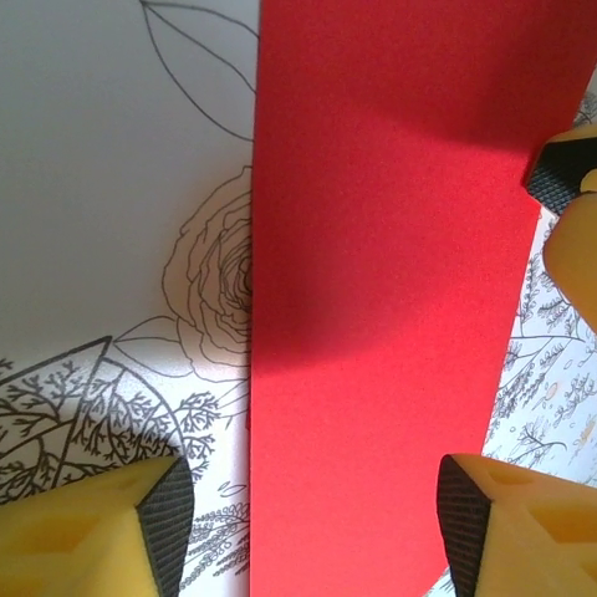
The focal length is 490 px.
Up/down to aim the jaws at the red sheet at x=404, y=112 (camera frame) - up
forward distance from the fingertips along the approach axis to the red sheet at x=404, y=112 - 3 cm
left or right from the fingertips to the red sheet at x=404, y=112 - right
